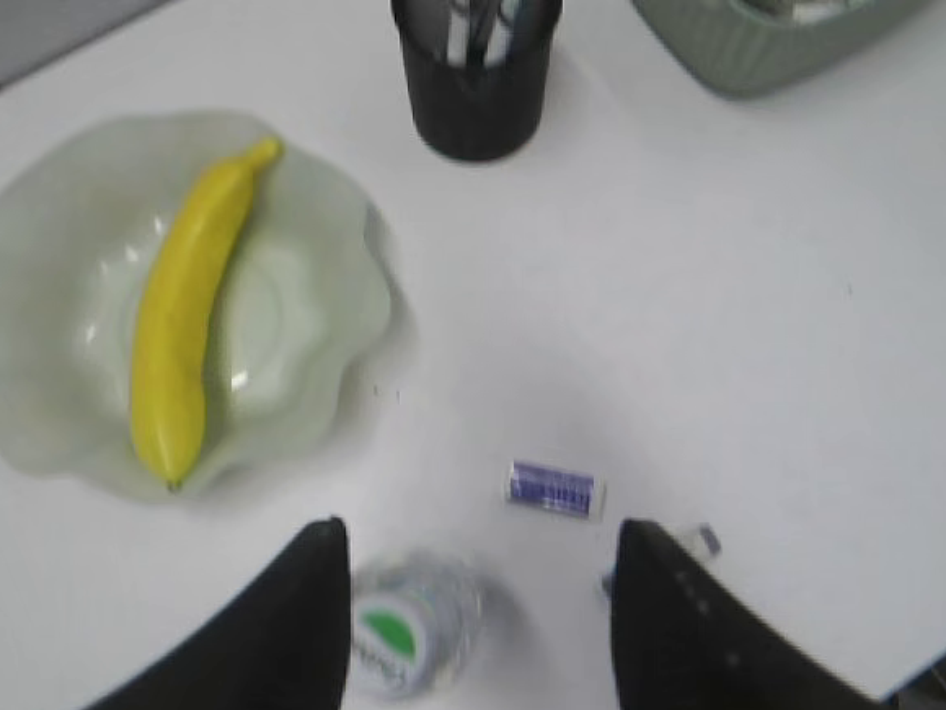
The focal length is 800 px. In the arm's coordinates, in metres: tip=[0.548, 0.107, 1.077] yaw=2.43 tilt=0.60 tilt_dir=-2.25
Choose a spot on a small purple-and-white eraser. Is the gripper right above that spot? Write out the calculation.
Small purple-and-white eraser: pixel (558, 487)
Going straight down, the gripper lands at: (481, 564)
Error right in the image ≈ 0.041 m
Error up in the image ≈ 0.041 m
Image right, in the arm's axes = (cos(yaw), sin(yaw)) = (cos(2.43), sin(2.43)) = (-0.757, 0.653)
Image up, in the arm's axes = (-sin(yaw), cos(yaw)) = (-0.653, -0.757)
Move = error right · image right + error up · image up = 0.041 · (-0.757, 0.653) + 0.041 · (-0.653, -0.757) = (-0.058, -0.004) m
Target = tip + move = (0.548, 0.107) + (-0.058, -0.004) = (0.490, 0.103) m
Length of the move = √((-0.058)² + (-0.004)²) = 0.058 m
Lined up (within 0.02 m)? 0.058 ≥ 0.02, so no
